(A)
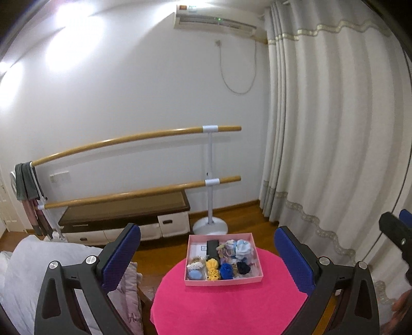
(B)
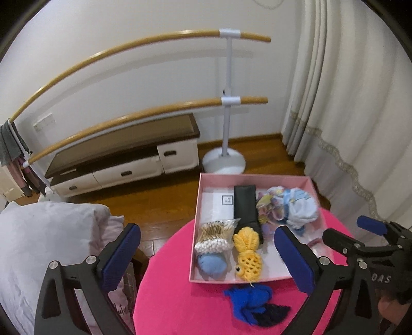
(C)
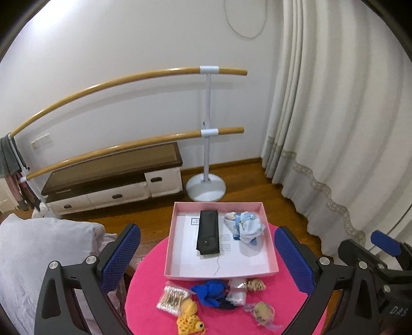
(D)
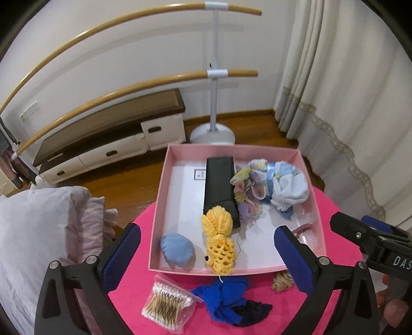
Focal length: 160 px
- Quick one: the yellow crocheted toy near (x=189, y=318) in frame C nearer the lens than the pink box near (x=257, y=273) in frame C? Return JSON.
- {"value": true}
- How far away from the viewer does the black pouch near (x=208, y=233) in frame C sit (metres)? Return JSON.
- {"value_m": 0.45}
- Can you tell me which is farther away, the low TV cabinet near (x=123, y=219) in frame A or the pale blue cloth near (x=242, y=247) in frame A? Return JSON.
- {"value": "low TV cabinet"}
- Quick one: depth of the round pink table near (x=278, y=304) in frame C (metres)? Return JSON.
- {"value_m": 0.31}
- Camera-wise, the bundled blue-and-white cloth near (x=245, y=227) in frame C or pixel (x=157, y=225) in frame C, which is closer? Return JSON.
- {"value": "bundled blue-and-white cloth near (x=245, y=227) in frame C"}
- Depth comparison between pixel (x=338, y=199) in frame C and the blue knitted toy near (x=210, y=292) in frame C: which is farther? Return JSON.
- {"value": "pixel (x=338, y=199) in frame C"}
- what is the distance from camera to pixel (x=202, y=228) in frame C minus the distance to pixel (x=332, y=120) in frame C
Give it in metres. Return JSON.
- {"value_m": -0.34}
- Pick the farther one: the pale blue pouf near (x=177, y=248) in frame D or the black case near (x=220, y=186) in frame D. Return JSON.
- {"value": "black case"}
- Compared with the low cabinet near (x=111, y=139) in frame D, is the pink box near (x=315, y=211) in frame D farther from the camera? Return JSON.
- {"value": false}
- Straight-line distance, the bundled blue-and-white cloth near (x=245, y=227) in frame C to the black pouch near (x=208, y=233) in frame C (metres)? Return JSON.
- {"value_m": 0.11}
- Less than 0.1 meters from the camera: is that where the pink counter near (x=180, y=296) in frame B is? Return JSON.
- {"value": false}
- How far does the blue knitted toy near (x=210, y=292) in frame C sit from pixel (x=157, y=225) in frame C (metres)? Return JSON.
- {"value_m": 1.04}
